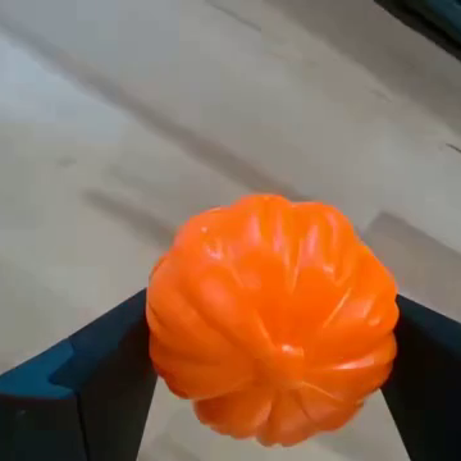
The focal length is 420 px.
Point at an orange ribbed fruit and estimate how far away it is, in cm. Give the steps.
Position in the image: (273, 314)
Edge pixels: (147, 320), (397, 320)
Span in the image = 397 − 147 = 250 px
True span ≈ 4.9 cm
Depth = focal length × true span ÷ span in the image = 420 × 4.9 ÷ 250 = 8.2 cm
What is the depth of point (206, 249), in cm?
7.9
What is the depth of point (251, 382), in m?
0.078
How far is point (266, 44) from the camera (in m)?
0.174
